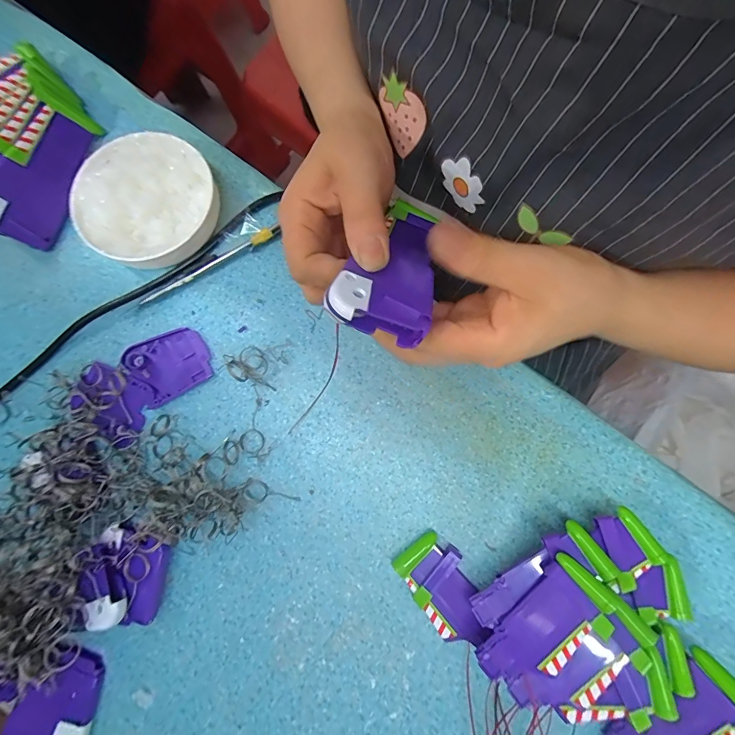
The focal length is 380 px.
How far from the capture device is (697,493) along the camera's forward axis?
0.285 metres

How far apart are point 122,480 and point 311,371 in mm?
157

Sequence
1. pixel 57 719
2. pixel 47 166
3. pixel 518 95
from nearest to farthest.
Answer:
pixel 518 95 < pixel 57 719 < pixel 47 166

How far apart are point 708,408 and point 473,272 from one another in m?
0.706

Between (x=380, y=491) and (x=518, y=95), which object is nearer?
(x=518, y=95)

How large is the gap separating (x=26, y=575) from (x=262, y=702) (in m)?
0.176

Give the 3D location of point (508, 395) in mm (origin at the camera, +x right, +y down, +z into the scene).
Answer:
(109, 22, 298)

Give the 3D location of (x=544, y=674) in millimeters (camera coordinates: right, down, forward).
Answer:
(107, 185, 232)

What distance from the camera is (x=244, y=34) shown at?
1.121 meters

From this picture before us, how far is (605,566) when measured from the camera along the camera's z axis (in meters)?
0.241

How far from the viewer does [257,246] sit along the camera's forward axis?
31.2 centimetres

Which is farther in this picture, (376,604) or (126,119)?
(126,119)

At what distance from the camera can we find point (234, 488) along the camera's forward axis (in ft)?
0.942

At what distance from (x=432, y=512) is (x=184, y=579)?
187 mm

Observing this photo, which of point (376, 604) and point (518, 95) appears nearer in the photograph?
point (518, 95)

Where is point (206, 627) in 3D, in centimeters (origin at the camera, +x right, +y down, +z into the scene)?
(-11.5, 18.5, 27.4)

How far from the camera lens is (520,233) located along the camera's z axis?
22.6cm

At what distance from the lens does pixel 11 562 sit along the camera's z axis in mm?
242

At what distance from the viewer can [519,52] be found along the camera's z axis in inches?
6.59

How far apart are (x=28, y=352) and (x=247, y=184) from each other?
0.722 feet

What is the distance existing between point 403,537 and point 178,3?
0.930 meters

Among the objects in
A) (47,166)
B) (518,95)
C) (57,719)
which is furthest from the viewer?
(47,166)

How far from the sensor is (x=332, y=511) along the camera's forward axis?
0.286m
